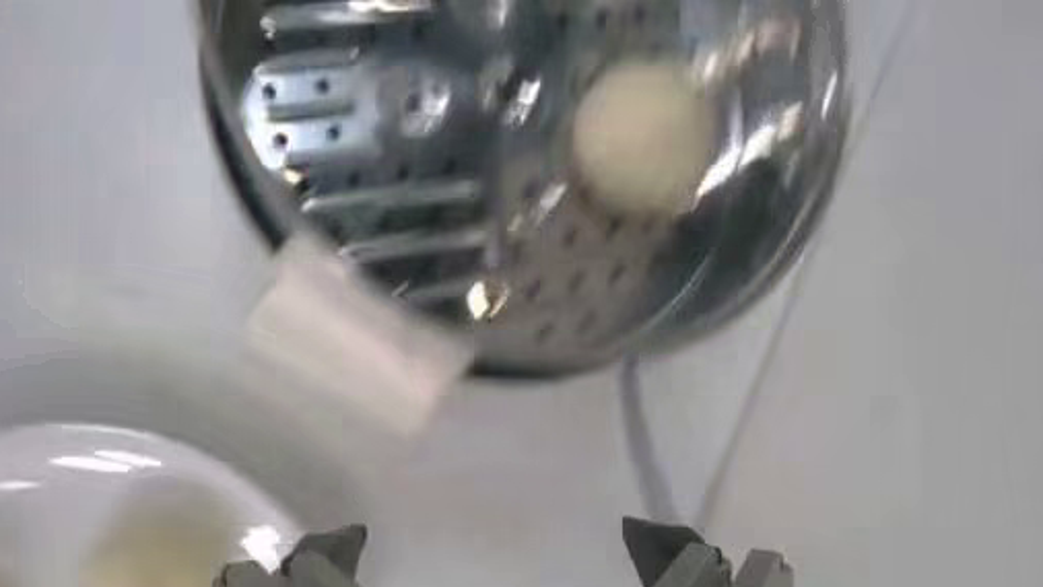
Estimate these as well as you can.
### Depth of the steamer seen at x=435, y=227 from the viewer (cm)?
33.4 cm

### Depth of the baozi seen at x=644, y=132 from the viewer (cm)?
32.2 cm

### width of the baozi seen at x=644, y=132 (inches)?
2.7 in

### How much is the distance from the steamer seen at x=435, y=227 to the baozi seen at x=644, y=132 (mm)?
109 mm

